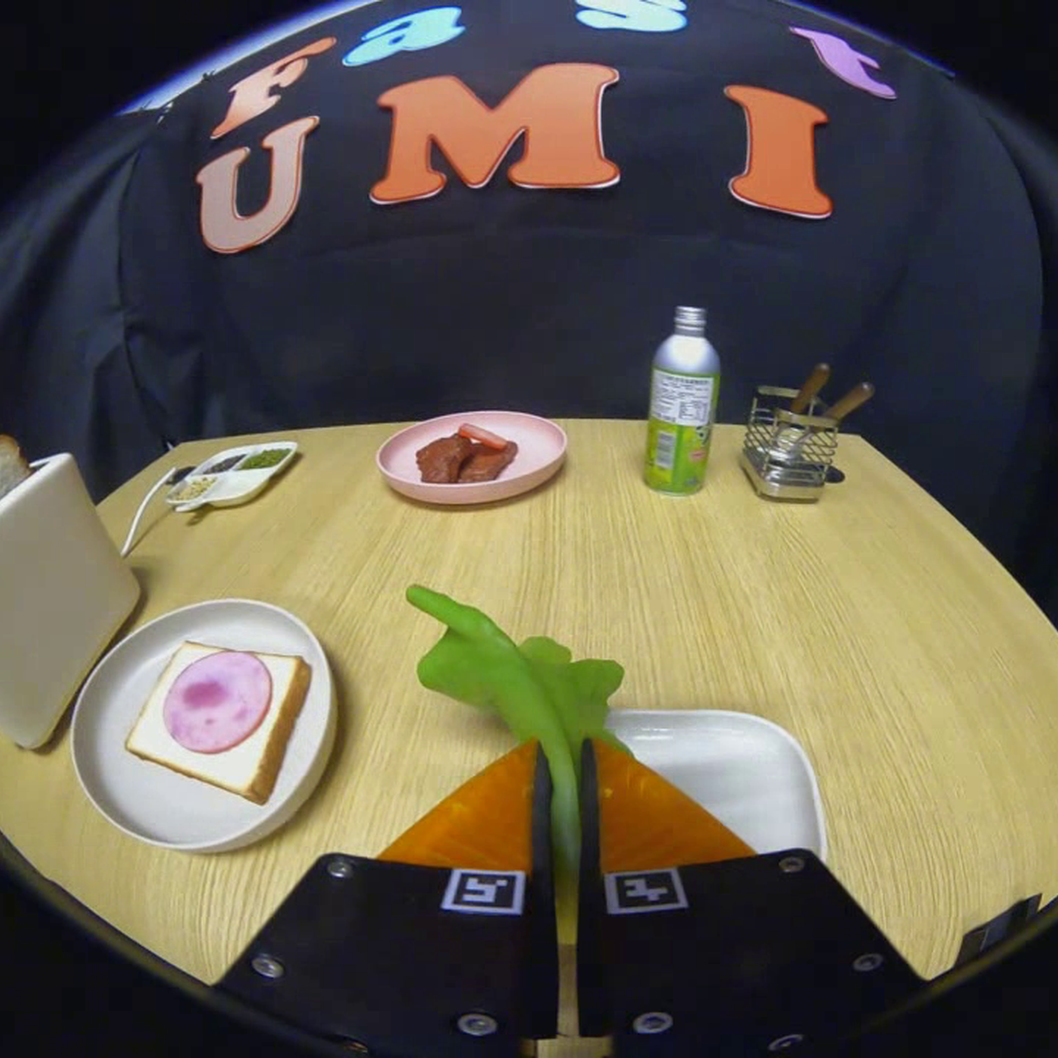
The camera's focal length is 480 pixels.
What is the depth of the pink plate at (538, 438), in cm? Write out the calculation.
Physical size ≈ 21.0 cm
Opposite edges: (378, 464), (564, 451)
Apparent size = √((564 − 378)² + (464 − 451)²) = 186 px
Distance from the camera = focal length × physical size / apparent size = 480 × 21.0 / 186 = 54.2 cm
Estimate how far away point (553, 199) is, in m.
0.497
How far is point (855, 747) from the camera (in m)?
0.214
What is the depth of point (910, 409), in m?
0.616
